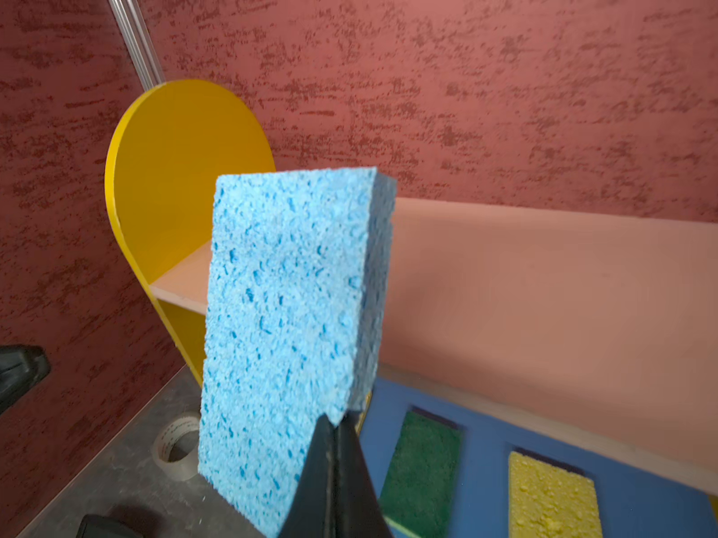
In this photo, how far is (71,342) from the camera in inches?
20.03

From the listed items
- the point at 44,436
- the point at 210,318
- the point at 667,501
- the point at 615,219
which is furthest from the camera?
the point at 44,436

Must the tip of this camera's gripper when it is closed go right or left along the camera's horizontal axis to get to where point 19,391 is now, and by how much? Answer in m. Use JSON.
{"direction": "left", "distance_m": 0.148}

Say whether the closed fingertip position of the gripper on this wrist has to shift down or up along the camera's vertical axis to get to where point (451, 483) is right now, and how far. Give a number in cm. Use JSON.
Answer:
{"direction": "down", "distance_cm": 17.0}

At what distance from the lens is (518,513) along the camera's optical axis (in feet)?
1.079

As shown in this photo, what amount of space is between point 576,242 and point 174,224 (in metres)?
0.330

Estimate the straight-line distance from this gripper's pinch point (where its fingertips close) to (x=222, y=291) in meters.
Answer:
0.063

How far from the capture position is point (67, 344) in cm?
50.4

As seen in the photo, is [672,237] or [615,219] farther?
[615,219]

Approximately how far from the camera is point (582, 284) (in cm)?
21.3

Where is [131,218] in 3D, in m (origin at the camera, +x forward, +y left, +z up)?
(0.221, 0.180, 0.038)

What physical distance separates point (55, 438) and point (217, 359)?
2.273 feet

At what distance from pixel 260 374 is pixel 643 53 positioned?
42.3 centimetres

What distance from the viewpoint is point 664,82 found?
0.313 metres

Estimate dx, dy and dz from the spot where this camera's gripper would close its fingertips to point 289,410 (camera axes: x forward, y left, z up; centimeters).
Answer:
(0.3, 1.2, 0.5)

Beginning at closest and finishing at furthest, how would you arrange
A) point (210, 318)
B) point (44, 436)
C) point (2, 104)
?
point (210, 318) → point (2, 104) → point (44, 436)

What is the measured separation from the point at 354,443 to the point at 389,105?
41.9 centimetres

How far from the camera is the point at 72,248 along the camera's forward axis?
0.486 metres

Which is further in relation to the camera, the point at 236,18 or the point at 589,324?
the point at 236,18

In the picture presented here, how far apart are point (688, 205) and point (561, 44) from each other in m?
0.212

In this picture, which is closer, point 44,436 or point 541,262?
point 541,262

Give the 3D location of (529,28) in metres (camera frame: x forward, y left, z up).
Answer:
(0.322, -0.171, 0.230)

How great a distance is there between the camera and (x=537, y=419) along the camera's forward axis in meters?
0.150

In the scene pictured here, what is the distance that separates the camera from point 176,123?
0.795 feet

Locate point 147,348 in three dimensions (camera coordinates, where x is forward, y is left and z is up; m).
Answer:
(0.648, 0.483, -0.169)

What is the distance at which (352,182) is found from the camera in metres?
0.085

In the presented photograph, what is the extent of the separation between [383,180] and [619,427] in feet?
0.480
